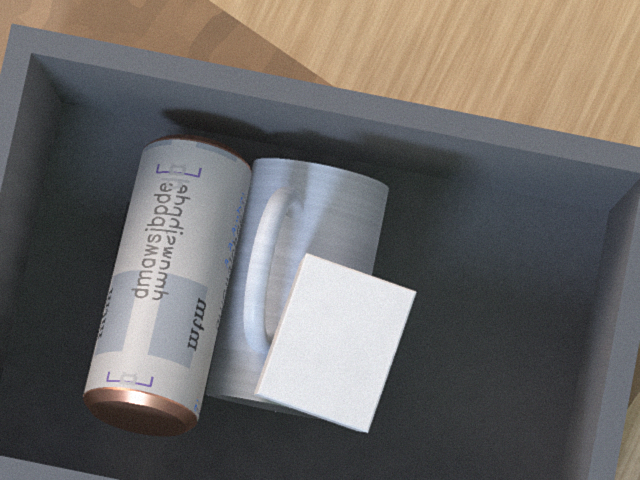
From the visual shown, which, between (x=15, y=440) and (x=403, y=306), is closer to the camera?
(x=403, y=306)

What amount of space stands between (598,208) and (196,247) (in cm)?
21.1

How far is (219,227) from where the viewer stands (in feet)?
3.31

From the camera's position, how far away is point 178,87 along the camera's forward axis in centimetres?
98.6

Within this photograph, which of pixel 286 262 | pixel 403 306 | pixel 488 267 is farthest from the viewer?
pixel 488 267

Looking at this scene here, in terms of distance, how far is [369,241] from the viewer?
103.2 centimetres

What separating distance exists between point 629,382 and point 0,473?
0.28 metres

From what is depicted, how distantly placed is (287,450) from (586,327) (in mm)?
159

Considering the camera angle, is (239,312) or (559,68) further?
(559,68)

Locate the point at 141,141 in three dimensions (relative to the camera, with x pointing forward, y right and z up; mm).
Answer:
(1088, -89, 49)

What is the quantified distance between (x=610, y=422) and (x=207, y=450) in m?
0.22

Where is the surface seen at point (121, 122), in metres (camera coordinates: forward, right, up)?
(1.089, -0.099, 0.058)

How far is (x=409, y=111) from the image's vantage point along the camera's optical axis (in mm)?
971

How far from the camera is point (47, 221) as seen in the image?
1.08 meters

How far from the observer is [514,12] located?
3.610 feet

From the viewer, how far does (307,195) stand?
1.02 m

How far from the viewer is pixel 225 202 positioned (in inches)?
39.96
